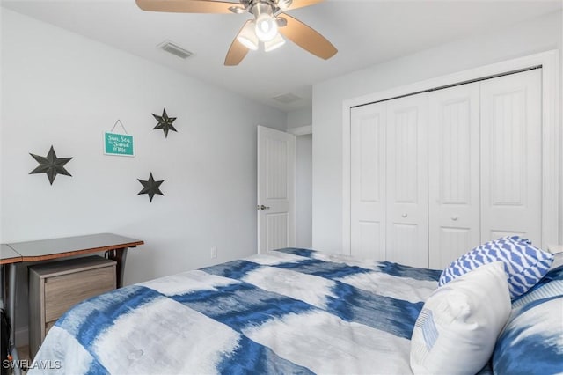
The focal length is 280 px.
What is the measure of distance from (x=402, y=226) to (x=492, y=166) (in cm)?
92

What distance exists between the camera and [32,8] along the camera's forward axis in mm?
2043

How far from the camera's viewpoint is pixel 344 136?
315 cm

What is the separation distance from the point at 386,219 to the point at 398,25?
1783 millimetres

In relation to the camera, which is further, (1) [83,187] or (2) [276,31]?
(1) [83,187]

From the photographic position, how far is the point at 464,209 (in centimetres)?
245

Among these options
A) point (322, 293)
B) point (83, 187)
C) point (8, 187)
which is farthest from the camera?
point (83, 187)

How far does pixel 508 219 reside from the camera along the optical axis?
226 cm

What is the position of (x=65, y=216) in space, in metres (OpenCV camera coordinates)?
(-1.79, 0.24, 2.28)

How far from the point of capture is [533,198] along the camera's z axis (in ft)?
7.06

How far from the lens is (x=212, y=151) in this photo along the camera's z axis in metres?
3.48

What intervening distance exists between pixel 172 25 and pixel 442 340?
2618 mm

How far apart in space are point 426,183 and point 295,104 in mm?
2311

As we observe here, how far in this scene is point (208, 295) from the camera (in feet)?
3.91

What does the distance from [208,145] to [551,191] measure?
328 centimetres

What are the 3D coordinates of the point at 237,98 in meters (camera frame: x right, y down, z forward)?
(-0.60, -1.23, 3.81)

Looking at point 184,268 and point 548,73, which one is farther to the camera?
point 184,268

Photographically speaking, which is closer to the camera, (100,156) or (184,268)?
(100,156)

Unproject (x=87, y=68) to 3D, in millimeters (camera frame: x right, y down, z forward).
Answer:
(-1707, -1049, 2424)

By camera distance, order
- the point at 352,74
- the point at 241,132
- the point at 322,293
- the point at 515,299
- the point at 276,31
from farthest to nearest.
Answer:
the point at 241,132, the point at 352,74, the point at 276,31, the point at 322,293, the point at 515,299

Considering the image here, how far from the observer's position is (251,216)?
3994 mm

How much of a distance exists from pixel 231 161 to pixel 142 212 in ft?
4.36

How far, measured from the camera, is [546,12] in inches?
82.5
